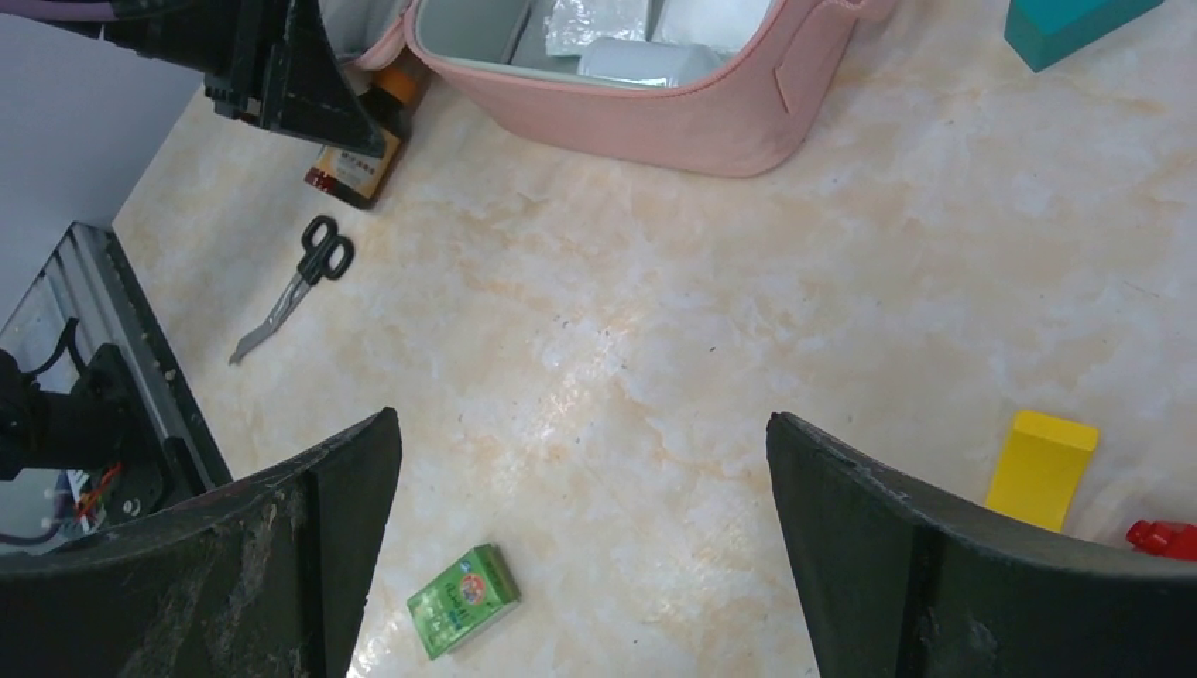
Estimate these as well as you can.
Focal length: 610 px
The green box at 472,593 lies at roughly 32 centimeters from the camera.
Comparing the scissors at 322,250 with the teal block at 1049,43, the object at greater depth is the scissors.
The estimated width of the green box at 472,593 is 4 centimeters.
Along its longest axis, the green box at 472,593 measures 6 centimeters.
